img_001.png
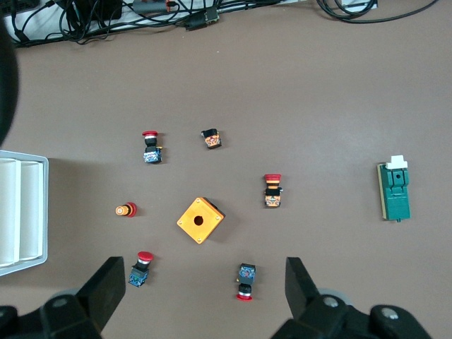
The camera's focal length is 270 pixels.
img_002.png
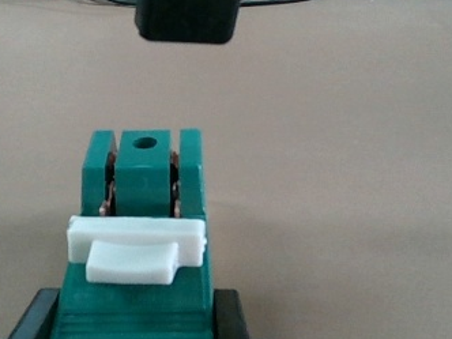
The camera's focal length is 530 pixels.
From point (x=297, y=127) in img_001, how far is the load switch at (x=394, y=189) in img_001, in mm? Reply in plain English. The direct distance between point (x=297, y=127) in img_001 and the load switch at (x=394, y=189) in img_001 works out to 246 mm.
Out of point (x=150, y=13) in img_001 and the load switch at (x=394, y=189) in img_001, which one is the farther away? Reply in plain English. Comparing how far point (x=150, y=13) in img_001 and the load switch at (x=394, y=189) in img_001 are from the camera, the farther is point (x=150, y=13) in img_001.
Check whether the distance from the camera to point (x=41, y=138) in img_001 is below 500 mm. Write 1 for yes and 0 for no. 0
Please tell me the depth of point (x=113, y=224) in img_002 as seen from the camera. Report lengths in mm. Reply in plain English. The scene depth at point (x=113, y=224) in img_002 is 149 mm.
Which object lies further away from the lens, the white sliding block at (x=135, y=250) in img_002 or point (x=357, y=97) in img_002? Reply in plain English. From the camera's viewpoint, the farther of the white sliding block at (x=135, y=250) in img_002 and point (x=357, y=97) in img_002 is point (x=357, y=97) in img_002.
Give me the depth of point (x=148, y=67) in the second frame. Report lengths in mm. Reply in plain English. Relative to the camera, point (x=148, y=67) in the second frame sits at a depth of 385 mm.
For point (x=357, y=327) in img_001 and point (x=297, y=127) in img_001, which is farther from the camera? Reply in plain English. As for point (x=357, y=327) in img_001 and point (x=297, y=127) in img_001, the farther away is point (x=297, y=127) in img_001.
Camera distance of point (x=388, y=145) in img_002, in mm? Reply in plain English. The depth of point (x=388, y=145) in img_002 is 288 mm.
